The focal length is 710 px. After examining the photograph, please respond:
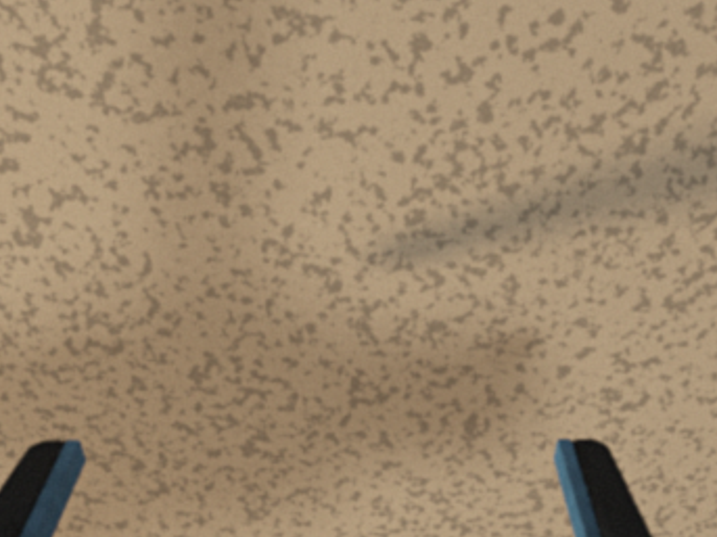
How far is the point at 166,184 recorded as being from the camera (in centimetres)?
14.2

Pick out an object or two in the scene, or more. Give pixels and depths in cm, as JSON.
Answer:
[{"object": "box", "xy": [343, 203], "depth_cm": 14.4}]

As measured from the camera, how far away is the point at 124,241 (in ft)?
0.489

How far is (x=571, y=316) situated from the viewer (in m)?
0.156

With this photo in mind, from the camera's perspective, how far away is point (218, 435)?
17.6cm

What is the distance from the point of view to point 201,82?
132mm

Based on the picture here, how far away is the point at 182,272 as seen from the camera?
0.152 m

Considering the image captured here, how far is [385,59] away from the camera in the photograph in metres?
0.129

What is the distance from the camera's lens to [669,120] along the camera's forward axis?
13.3cm
